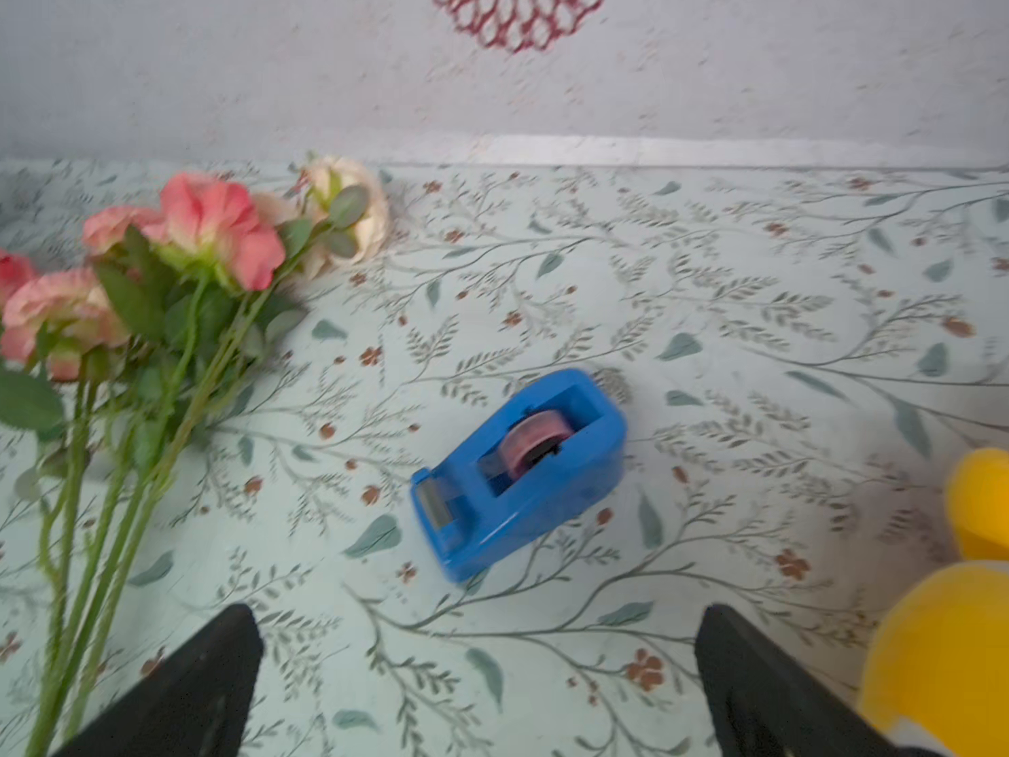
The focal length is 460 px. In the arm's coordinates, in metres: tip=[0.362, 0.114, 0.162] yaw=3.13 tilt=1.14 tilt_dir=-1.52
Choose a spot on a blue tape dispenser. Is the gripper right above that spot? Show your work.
Blue tape dispenser: at (533, 468)
Spot straight below the gripper: (524, 706)
Gap right in the image ≈ 0.012 m
Gap up in the image ≈ 0.089 m
Image right, in the arm's axes = (cos(yaw), sin(yaw)) = (cos(3.13), sin(3.13)) = (-1.000, 0.012)
Image up, in the arm's axes = (-sin(yaw), cos(yaw)) = (-0.012, -1.000)
Move = gap right × image right + gap up × image up = 0.012 × (-1.000, 0.012) + 0.089 × (-0.012, -1.000) = (-0.013, -0.089) m
Goal = tip + move = (0.362, 0.114) + (-0.013, -0.089) = (0.349, 0.025) m
Distance to move = √((-0.013)² + (-0.089)²) = 0.090 m
Lined up (within 0.02 m)? 0.090 ≥ 0.02, so no
